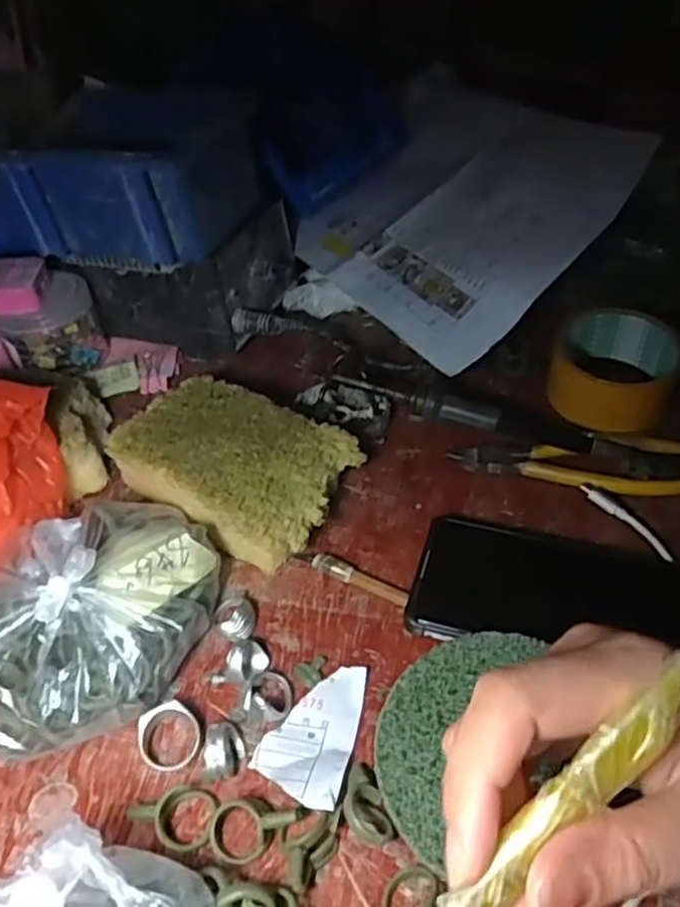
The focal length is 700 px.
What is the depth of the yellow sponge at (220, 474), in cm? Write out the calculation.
Edge pixels: (120, 423), (306, 546)
Physical size ≈ 13.7 cm
Apparent size = √((306 − 120)² + (546 − 423)²) = 223 px
Depth = focal length × physical size ÷ apparent size = 700 × 13.7 ÷ 223 = 43.0 cm
